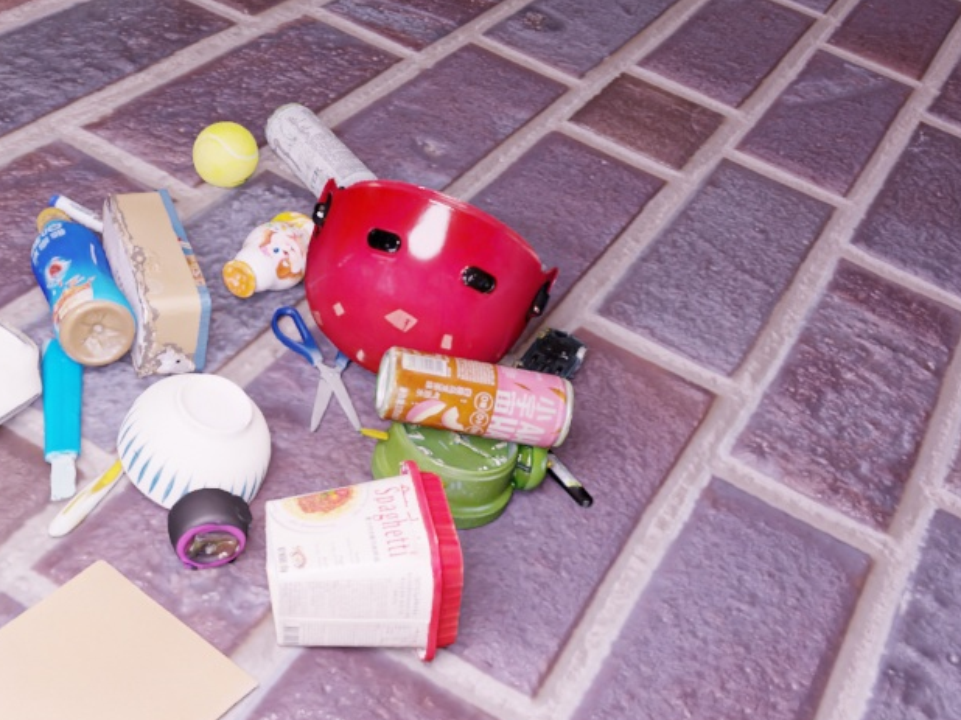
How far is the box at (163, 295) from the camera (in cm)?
121.7
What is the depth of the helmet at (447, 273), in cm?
117.7
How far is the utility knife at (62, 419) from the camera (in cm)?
110.2
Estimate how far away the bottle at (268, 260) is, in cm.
130.5
